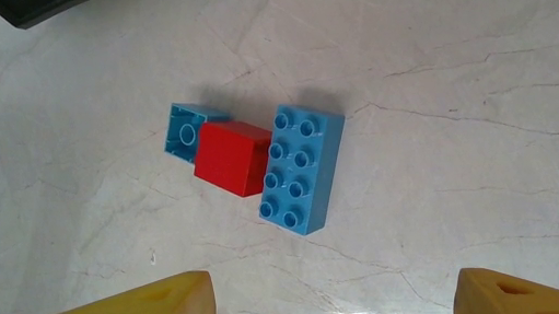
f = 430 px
Toward which side of the photo does the small blue brick @ (184,131) have to be moved to sit in line with the gripper?
Answer:
right
If the robot picked up the blue oblong brick @ (300,169), would it need to carry it left or right to reach the small blue brick @ (184,131)?
Answer:
left
In which horizontal direction in the image must the red square brick @ (234,157) be moved to line up with the gripper?
Answer:
right
